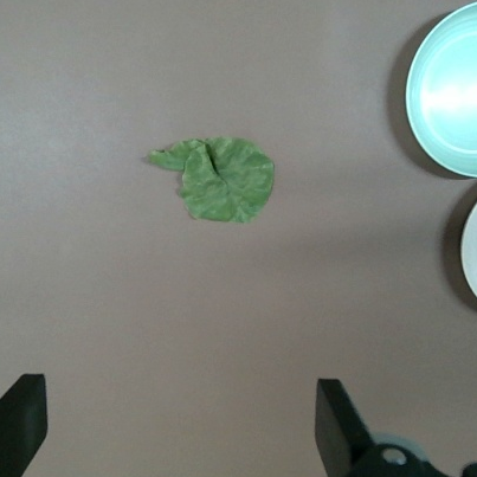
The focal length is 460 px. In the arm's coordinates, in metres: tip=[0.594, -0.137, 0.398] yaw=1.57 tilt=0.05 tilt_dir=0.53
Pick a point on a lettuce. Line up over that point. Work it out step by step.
Lettuce: at (219, 179)
Spot straight below the gripper: (195, 236)
Error right in the picture ~ 0.031 m
Error up in the picture ~ 0.069 m
Picture right, in the arm's axes = (cos(yaw), sin(yaw)) = (cos(1.57), sin(1.57)) = (0.001, 1.000)
Picture up, in the arm's axes = (-sin(yaw), cos(yaw)) = (-1.000, 0.001)
Move = error right * picture right + error up * picture up = 0.031 * (0.001, 1.000) + 0.069 * (-1.000, 0.001) = (-0.069, 0.031) m
Goal = tip + move = (0.594, -0.137) + (-0.069, 0.031) = (0.525, -0.106) m
Length of the move = sqrt((-0.069)**2 + 0.031**2) = 0.076 m
Lined up before moving (within 0.02 m)? 0.076 >= 0.02, so no
